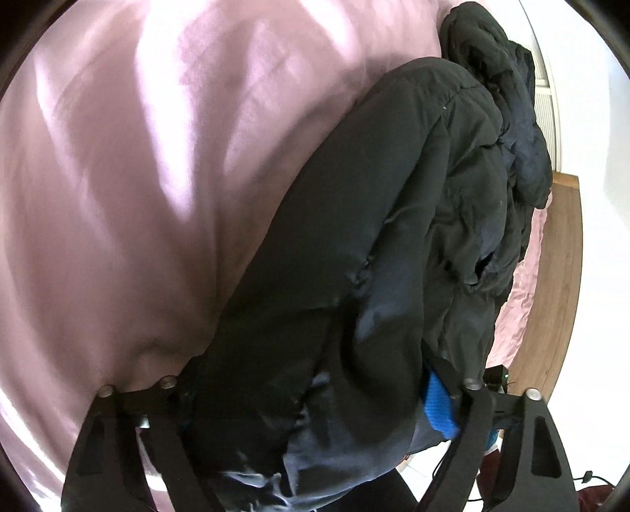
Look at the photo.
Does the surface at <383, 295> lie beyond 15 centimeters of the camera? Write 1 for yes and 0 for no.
0
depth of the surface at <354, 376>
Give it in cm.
7.9 centimeters
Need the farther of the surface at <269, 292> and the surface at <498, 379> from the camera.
The surface at <498, 379>
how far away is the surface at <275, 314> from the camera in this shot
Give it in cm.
7.9 centimeters
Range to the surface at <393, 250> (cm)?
9.0 centimeters
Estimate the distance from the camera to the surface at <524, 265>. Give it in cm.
79.8 centimeters
